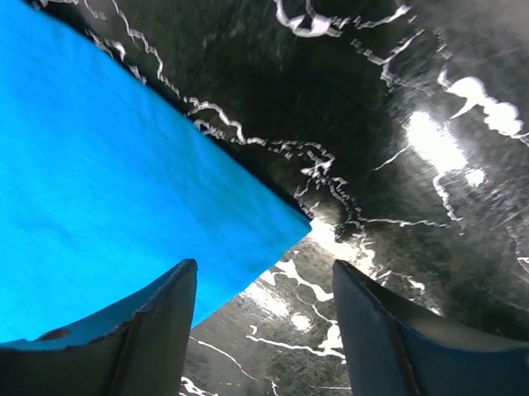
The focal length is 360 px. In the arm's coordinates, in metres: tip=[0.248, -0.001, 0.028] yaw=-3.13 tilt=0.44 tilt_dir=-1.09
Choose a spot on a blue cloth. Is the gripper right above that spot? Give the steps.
Blue cloth: pixel (100, 189)
Going straight down, the gripper lands at: (272, 246)
Error right in the image ≈ -0.083 m
Error up in the image ≈ 0.024 m
Image right, in the arm's axes = (cos(yaw), sin(yaw)) = (cos(-3.13), sin(-3.13)) = (-1.000, -0.012)
Image up, in the arm's axes = (-sin(yaw), cos(yaw)) = (0.012, -1.000)
Move = error right * image right + error up * image up = -0.083 * (-1.000, -0.012) + 0.024 * (0.012, -1.000) = (0.083, -0.023) m
Target = tip + move = (0.248, -0.001) + (0.083, -0.023) = (0.331, -0.024) m
Length of the move = sqrt(0.083^2 + (-0.023)^2) = 0.086 m
Lined up (within 0.02 m)? 0.086 >= 0.02, so no
